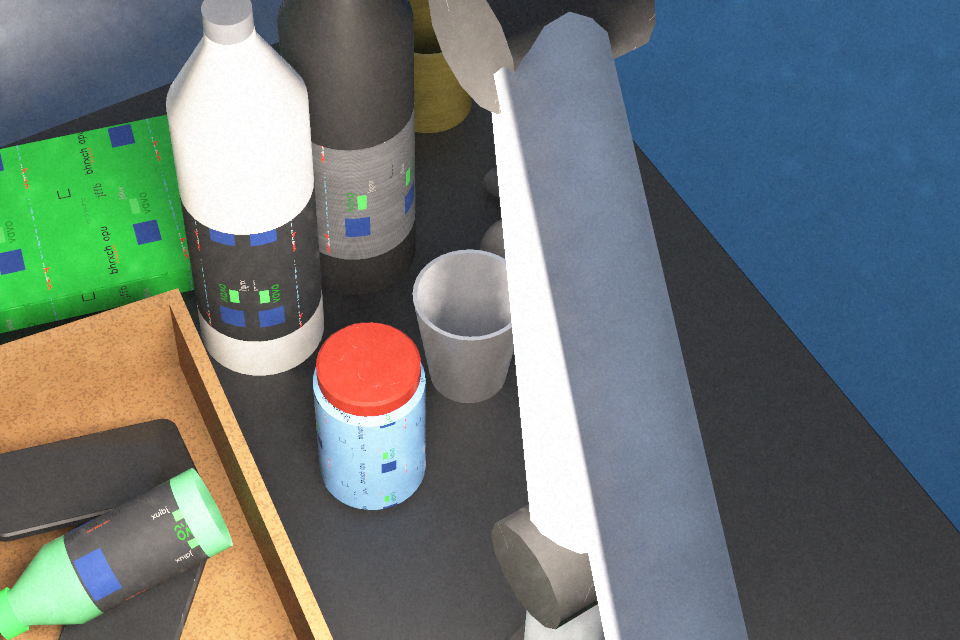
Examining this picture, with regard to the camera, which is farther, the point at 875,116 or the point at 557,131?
the point at 875,116

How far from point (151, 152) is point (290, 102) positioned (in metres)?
0.298

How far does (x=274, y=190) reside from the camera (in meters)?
1.209

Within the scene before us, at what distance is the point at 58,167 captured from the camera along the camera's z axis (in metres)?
1.437

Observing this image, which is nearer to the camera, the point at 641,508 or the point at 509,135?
the point at 641,508

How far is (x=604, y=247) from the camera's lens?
73.4cm

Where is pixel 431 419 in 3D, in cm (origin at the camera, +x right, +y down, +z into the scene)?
(-3.4, 6.9, 133.7)

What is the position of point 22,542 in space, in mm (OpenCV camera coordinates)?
(-301, 146, 1267)

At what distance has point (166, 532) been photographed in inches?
46.68

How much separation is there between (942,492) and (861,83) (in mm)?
633

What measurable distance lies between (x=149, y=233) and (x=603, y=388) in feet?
2.469

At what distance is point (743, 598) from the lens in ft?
4.122

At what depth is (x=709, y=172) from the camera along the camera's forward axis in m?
2.433

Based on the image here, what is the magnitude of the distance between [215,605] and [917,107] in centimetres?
153.9

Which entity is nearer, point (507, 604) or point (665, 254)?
point (507, 604)

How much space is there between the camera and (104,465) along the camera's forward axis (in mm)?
1280

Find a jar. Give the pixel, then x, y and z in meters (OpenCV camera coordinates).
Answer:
(370, 415), at (-0.068, 0.060, 1.201)

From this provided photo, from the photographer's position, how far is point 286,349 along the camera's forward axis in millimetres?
1340
